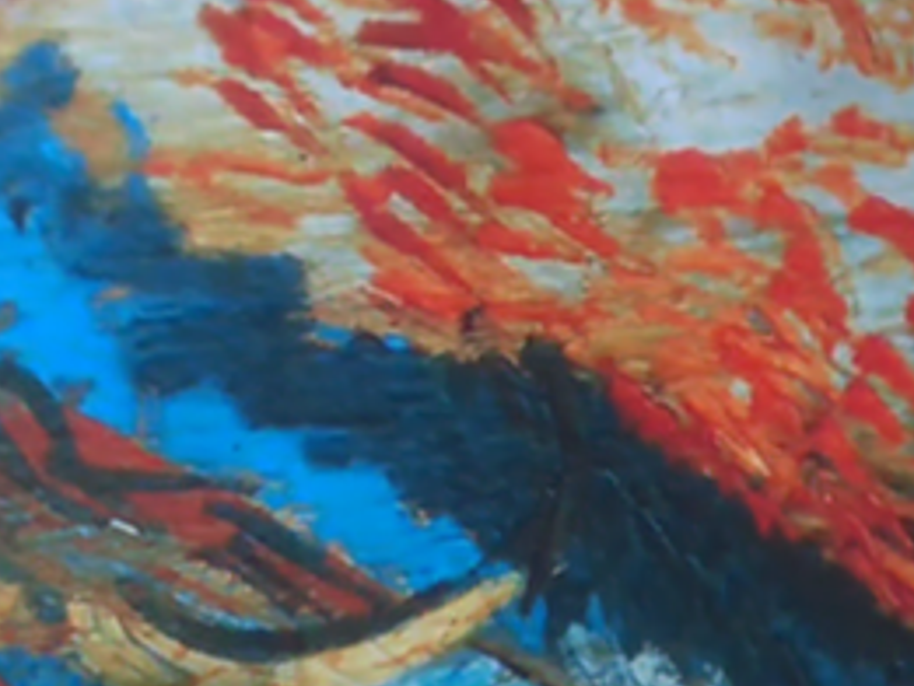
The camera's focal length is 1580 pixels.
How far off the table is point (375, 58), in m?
Roughly 0.000m.

